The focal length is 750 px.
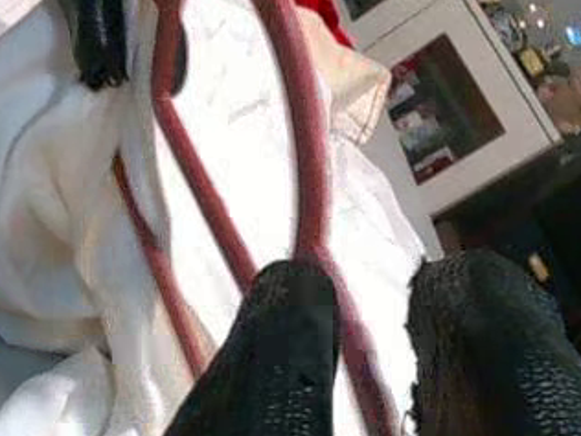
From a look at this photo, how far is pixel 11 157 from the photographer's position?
8.96 inches

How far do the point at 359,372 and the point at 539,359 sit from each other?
37 mm

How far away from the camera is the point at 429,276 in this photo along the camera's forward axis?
0.09m

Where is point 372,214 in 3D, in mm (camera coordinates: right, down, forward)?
(77, -3, 696)

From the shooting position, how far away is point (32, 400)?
0.25 metres

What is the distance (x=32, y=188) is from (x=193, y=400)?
0.18 m

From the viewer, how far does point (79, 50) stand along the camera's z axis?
198 millimetres

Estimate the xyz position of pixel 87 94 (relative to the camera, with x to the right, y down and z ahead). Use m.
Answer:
(-0.057, -0.035, 0.211)

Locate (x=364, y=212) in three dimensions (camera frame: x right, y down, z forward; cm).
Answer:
(6.5, -0.4, 65.0)

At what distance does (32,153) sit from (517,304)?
18.2 centimetres

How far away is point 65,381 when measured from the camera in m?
0.26

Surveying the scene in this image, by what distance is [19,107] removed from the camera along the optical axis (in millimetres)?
227

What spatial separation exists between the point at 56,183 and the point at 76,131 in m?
0.02

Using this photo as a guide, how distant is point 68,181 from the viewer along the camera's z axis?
8.98 inches

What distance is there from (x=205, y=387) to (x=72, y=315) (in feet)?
0.67

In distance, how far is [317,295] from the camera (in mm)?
88

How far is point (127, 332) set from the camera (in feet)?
0.80

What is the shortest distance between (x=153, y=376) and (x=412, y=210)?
0.64 metres
